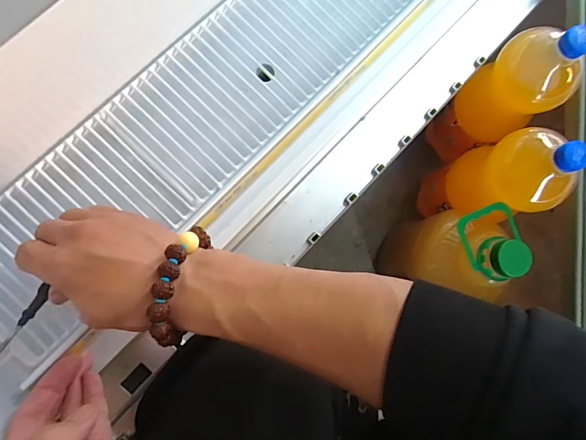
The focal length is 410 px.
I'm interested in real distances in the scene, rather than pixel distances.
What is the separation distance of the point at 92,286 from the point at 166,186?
132 millimetres

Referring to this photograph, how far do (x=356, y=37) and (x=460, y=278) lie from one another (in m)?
0.297

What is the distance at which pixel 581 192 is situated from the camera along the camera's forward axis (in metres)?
0.452

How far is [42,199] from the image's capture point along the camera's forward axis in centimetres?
37.2

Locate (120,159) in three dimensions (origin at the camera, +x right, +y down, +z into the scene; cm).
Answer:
(-15.8, -5.5, 38.4)

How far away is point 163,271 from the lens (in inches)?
10.87

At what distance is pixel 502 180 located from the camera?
1.513 ft

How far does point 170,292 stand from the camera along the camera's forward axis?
0.270 m

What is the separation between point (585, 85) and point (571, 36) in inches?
3.40

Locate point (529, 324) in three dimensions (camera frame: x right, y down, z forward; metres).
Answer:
(0.125, 0.056, 0.213)

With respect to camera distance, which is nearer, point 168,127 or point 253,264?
point 253,264

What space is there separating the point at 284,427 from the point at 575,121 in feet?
1.521

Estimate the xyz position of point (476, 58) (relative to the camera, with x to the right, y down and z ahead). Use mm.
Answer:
(236, -206, 517)

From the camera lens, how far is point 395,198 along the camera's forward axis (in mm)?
718

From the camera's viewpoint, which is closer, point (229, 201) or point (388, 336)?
point (388, 336)

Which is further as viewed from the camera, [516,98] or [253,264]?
[516,98]

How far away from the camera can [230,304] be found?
0.268 meters

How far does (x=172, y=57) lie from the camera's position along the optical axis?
0.394m

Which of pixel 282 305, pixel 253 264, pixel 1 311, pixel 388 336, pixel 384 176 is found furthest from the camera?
pixel 384 176

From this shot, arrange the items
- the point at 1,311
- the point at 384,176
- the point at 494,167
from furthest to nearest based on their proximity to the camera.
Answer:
the point at 384,176, the point at 494,167, the point at 1,311

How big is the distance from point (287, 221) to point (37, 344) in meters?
0.262

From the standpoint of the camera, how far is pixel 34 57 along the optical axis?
0.373m

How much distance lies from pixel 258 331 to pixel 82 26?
32.7 cm
